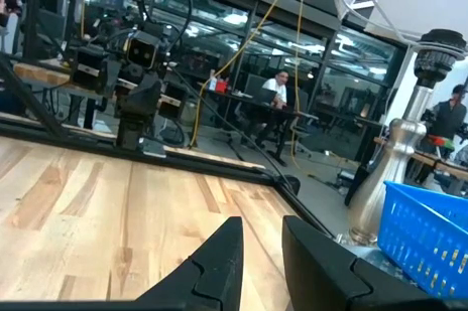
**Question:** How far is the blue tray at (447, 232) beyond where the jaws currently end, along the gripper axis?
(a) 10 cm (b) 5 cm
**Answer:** (a) 10 cm

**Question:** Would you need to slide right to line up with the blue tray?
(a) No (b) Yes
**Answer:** (b) Yes

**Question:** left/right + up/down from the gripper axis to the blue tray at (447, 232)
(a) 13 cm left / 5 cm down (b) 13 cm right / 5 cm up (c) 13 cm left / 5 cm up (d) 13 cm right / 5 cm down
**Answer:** (d) 13 cm right / 5 cm down

